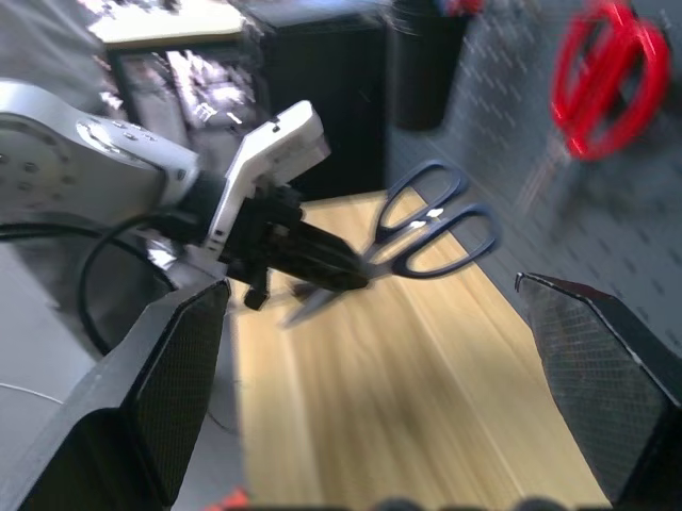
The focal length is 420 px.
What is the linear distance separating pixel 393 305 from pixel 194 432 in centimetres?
38.2

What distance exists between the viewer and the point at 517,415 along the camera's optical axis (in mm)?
331

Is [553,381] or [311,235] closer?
[553,381]

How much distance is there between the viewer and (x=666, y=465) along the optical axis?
0.201 feet

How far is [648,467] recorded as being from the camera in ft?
0.207

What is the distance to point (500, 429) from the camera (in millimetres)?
323

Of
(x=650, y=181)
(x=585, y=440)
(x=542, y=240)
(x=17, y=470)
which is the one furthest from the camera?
(x=542, y=240)

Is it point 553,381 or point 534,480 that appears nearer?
point 553,381

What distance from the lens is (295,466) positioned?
313mm

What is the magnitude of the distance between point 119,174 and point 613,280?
0.366 metres

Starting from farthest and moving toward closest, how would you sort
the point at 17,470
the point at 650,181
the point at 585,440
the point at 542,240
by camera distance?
the point at 542,240 > the point at 650,181 > the point at 585,440 > the point at 17,470

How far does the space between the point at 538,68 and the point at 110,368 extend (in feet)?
1.236

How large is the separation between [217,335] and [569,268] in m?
0.374

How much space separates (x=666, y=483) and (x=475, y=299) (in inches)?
15.31

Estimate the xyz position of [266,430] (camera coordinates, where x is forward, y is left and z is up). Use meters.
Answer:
(0.341, 0.056, -0.143)

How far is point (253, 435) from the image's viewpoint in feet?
1.112

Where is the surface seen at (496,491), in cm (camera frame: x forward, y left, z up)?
(28.6, -11.1, -16.3)

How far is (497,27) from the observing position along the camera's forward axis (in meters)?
0.369

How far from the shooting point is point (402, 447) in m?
0.316

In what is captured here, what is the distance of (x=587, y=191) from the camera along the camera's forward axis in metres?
0.322

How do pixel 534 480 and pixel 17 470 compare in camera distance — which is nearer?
pixel 17 470

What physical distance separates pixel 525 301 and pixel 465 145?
413 mm

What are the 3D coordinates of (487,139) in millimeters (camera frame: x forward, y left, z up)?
(437, -159, 121)
